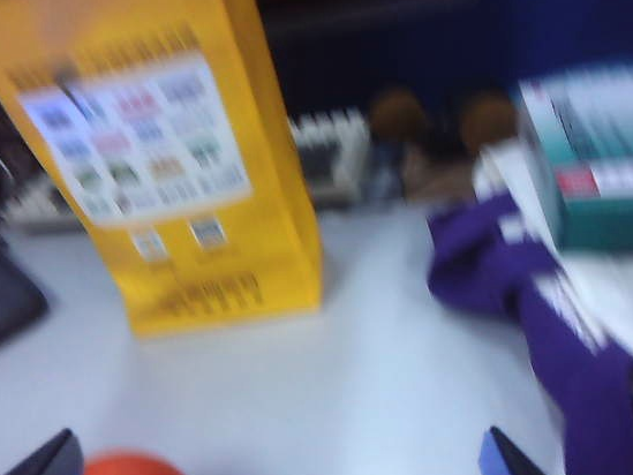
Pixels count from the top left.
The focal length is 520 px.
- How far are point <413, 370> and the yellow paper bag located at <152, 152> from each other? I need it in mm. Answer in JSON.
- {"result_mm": 207}
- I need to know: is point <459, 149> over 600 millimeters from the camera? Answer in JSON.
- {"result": false}
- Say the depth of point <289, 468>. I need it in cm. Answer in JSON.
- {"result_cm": 28.4}
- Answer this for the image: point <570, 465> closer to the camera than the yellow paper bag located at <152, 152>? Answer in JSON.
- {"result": true}
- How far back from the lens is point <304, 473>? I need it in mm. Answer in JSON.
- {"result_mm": 280}
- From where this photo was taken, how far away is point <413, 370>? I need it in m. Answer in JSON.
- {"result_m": 0.326}
